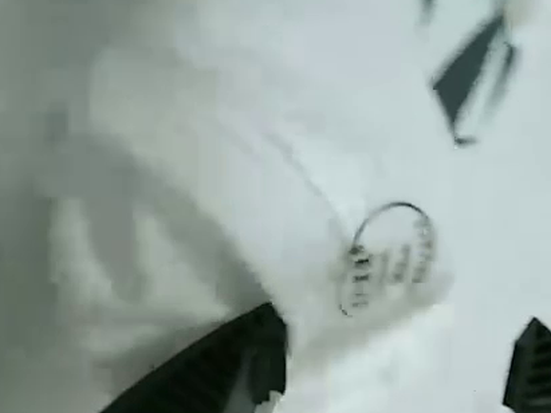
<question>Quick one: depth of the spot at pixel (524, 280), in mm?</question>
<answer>The depth is 199 mm.</answer>
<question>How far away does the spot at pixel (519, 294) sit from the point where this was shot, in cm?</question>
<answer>Around 19.7 cm.</answer>
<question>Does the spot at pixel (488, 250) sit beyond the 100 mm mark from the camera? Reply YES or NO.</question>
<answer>YES.</answer>
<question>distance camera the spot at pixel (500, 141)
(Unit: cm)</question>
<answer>21.2 cm.</answer>
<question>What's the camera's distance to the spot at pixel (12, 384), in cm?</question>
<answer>I'd estimate 15.7 cm.</answer>
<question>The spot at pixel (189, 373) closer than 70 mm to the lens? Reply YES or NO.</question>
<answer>NO.</answer>
